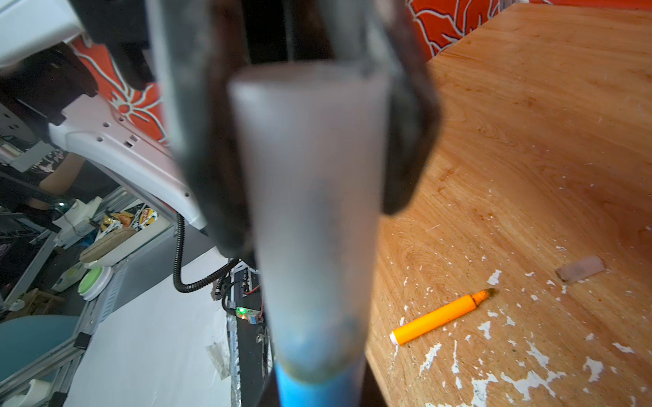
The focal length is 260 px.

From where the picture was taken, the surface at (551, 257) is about 29.6 cm away.
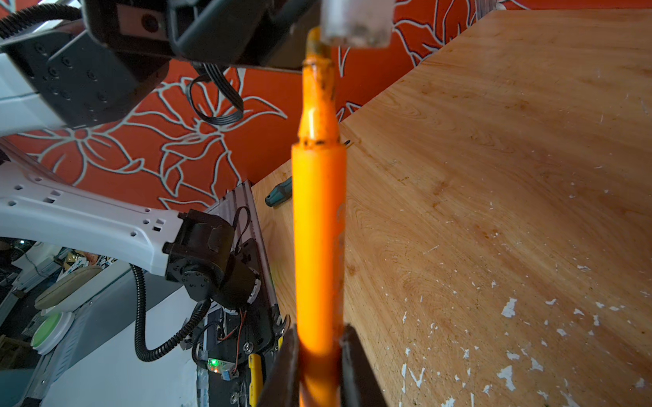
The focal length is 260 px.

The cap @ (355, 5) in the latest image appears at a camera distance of 4.9 cm.
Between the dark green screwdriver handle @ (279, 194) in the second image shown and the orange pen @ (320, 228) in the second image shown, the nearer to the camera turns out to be the orange pen.
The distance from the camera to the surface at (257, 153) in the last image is 64.2 cm.
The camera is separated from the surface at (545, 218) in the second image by 29.3 cm.
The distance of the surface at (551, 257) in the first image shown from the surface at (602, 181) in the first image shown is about 11.6 cm.
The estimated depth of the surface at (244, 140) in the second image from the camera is 61.7 cm.
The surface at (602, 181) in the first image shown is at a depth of 31.7 cm.
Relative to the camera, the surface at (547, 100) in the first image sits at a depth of 41.9 cm.
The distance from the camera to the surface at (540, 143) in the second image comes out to 35.0 cm.
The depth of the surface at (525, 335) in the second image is 24.3 cm.
